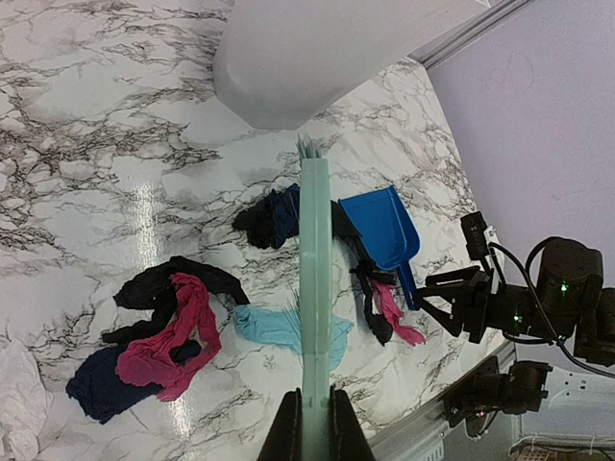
- Estimate the distance between the camera and the spot at (253,116). Tell me briefly.
- Maybe 37.6 centimetres.
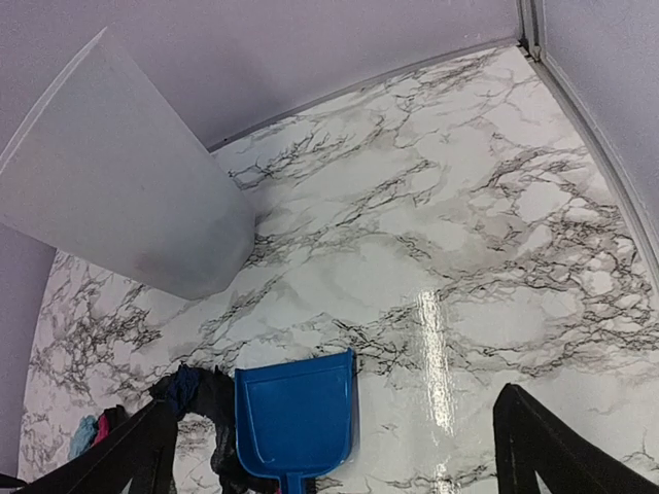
- Estimate the distance between the camera and the spot at (390,444). Tell me briefly.
- Maybe 26.2 centimetres.
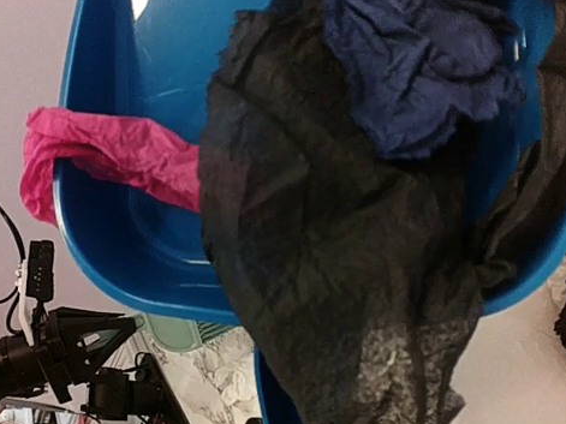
- Estimate the distance between the camera and the spot at (410,105). Tell me briefly.
- Maybe 7.0 centimetres.
